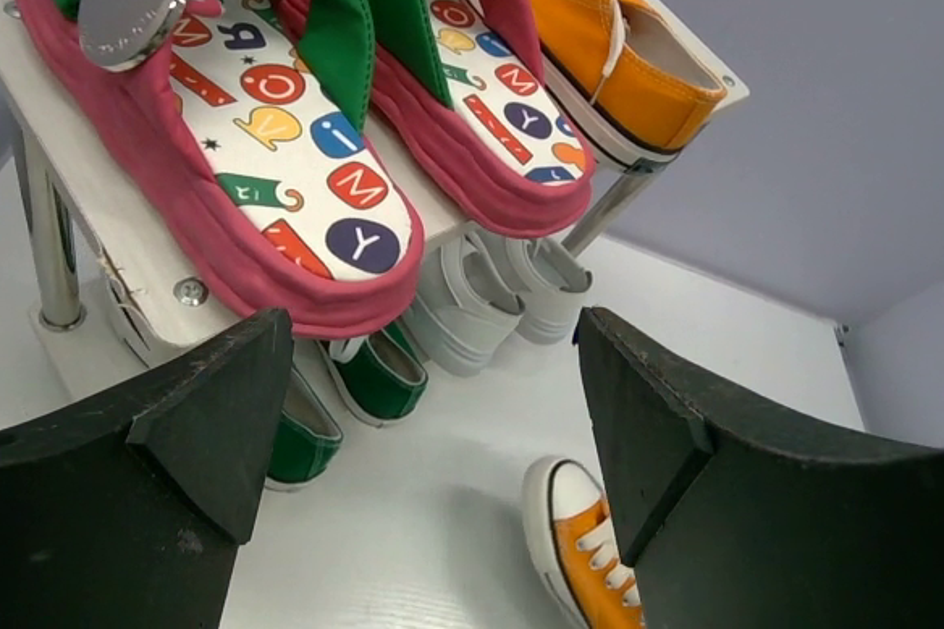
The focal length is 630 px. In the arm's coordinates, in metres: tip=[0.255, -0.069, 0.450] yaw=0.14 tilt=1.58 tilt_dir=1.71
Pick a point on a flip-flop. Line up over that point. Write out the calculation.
Flip-flop: at (233, 126)
Spot straight below the gripper: (213, 620)
Error right in the image ≈ -0.061 m (measured in the arm's xy plane; from this camera angle, the point appears right of the landing spot)
Error up in the image ≈ 0.099 m
Image right, in the arm's axes = (cos(yaw), sin(yaw)) = (cos(0.14), sin(0.14)) = (0.990, 0.140)
Image up, in the arm's axes = (-sin(yaw), cos(yaw)) = (-0.140, 0.990)
Move = error right × image right + error up × image up = -0.061 × (0.990, 0.140) + 0.099 × (-0.140, 0.990) = (-0.074, 0.089) m
New position = tip + move = (0.255, -0.069) + (-0.074, 0.089) = (0.181, 0.020) m
Distance to move = √((-0.074)² + 0.089²) = 0.116 m
Lined up before moving (within 0.02 m)? 0.116 ≥ 0.02, so no
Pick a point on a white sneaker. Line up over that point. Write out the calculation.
White sneaker: at (463, 314)
Spot straight below the gripper: (213, 620)
Error right in the image ≈ 0.138 m
Error up in the image ≈ 0.215 m
Image right, in the arm's axes = (cos(yaw), sin(yaw)) = (cos(0.14), sin(0.14)) = (0.990, 0.140)
Image up, in the arm's axes = (-sin(yaw), cos(yaw)) = (-0.140, 0.990)
Move = error right × image right + error up × image up = 0.138 × (0.990, 0.140) + 0.215 × (-0.140, 0.990) = (0.107, 0.232) m
New position = tip + move = (0.255, -0.069) + (0.107, 0.232) = (0.362, 0.163) m
Distance to move = √(0.107² + 0.232²) = 0.255 m
Lined up before moving (within 0.02 m)? 0.255 ≥ 0.02, so no
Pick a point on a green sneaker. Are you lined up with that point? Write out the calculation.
Green sneaker: at (380, 385)
Spot straight below the gripper: (213, 620)
Error right in the image ≈ 0.077 m
Error up in the image ≈ 0.147 m
Image right, in the arm's axes = (cos(yaw), sin(yaw)) = (cos(0.14), sin(0.14)) = (0.990, 0.140)
Image up, in the arm's axes = (-sin(yaw), cos(yaw)) = (-0.140, 0.990)
Move = error right × image right + error up × image up = 0.077 × (0.990, 0.140) + 0.147 × (-0.140, 0.990) = (0.056, 0.156) m
New position = tip + move = (0.255, -0.069) + (0.056, 0.156) = (0.311, 0.087) m
Distance to move = √(0.056² + 0.156²) = 0.166 m
Lined up (within 0.02 m)? 0.166 ≥ 0.02, so no
